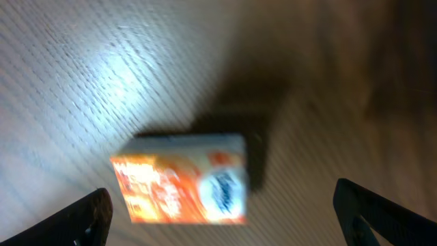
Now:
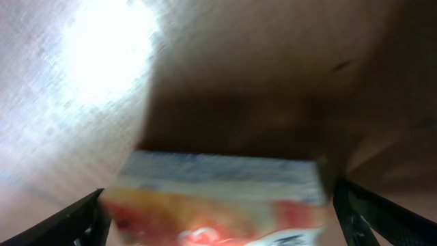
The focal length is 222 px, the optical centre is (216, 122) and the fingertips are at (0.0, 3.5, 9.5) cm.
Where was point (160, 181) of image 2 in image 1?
[144, 148]
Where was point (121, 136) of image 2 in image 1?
[128, 130]
